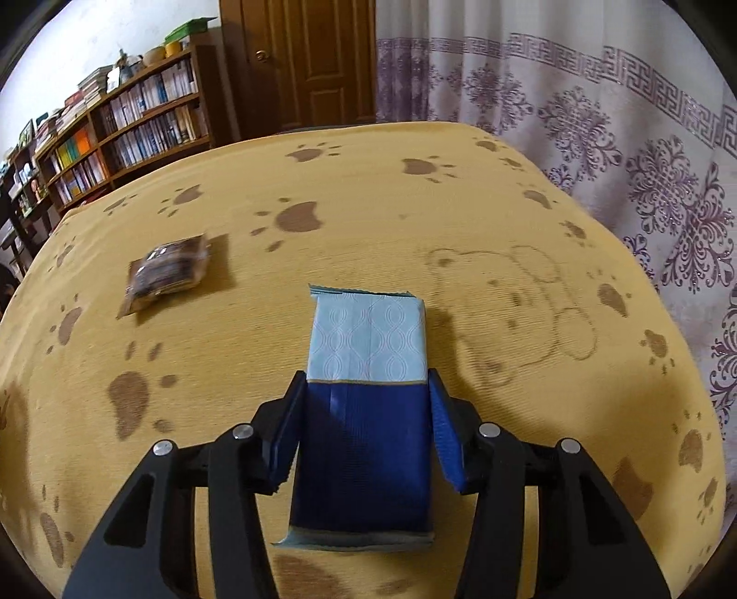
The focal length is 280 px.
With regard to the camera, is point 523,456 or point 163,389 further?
point 163,389

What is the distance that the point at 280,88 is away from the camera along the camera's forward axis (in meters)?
1.128

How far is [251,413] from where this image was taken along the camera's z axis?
0.383 feet

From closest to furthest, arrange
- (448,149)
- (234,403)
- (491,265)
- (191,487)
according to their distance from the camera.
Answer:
(191,487) → (234,403) → (491,265) → (448,149)

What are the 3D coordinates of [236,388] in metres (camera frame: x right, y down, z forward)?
(-0.064, 0.042, 0.125)

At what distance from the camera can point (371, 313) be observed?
0.427 ft

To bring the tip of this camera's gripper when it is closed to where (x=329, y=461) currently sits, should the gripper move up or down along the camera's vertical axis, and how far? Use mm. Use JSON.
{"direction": "down", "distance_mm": 20}

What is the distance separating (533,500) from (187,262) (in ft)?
0.790

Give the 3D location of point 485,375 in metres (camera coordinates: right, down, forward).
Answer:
(0.058, 0.035, 0.126)

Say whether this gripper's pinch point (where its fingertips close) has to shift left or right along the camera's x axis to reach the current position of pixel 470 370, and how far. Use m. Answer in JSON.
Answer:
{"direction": "right", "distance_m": 0.049}

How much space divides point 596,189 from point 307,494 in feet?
1.345

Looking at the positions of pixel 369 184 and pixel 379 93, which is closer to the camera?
pixel 369 184

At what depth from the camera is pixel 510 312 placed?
149 millimetres

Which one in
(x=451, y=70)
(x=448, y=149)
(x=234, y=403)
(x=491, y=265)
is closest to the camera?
(x=234, y=403)

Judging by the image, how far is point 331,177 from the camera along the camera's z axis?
253 millimetres

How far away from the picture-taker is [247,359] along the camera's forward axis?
0.443 feet

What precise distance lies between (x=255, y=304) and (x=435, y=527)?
14.7 centimetres

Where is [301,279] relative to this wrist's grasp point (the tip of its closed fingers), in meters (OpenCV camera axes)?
(-0.040, -0.050, 0.039)

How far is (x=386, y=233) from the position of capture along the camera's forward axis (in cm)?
19.4

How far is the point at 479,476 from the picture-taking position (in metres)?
0.062

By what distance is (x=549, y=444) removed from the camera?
0.100 meters

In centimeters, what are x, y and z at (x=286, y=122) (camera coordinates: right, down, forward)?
(-43.8, -99.1, 128.7)

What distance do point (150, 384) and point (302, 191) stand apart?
19.8 cm

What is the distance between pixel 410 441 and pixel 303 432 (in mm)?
40

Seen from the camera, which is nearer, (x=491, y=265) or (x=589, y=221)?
(x=491, y=265)

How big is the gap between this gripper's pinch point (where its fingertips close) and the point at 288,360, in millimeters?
41
